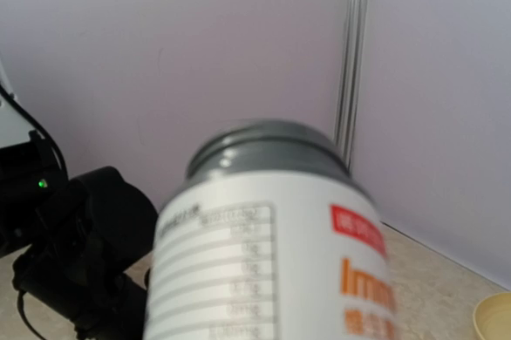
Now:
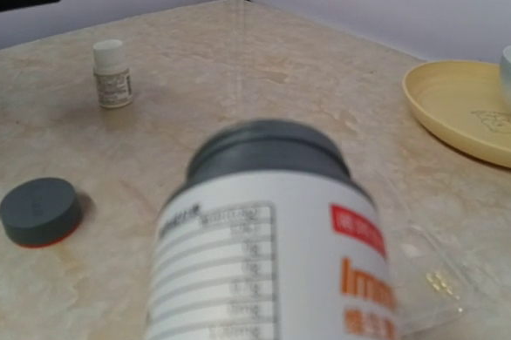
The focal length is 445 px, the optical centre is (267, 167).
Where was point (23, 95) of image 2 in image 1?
hidden
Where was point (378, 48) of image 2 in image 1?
[457, 269]
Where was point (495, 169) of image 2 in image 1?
out of view
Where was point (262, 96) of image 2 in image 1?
hidden
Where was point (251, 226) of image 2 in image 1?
moved
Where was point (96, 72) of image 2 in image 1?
hidden
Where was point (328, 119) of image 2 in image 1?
[415, 339]
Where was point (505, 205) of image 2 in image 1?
out of view
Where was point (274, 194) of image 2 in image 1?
moved
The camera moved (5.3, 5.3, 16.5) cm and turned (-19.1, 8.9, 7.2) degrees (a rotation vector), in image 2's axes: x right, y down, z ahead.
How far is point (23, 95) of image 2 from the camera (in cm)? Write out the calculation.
Same point in image 1: hidden, so can't triangulate
Depth ≈ 43.6 cm
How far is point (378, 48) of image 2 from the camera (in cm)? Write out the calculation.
Same point in image 1: (457, 269)
Lens distortion: too large to triangulate
Depth ≈ 56.7 cm
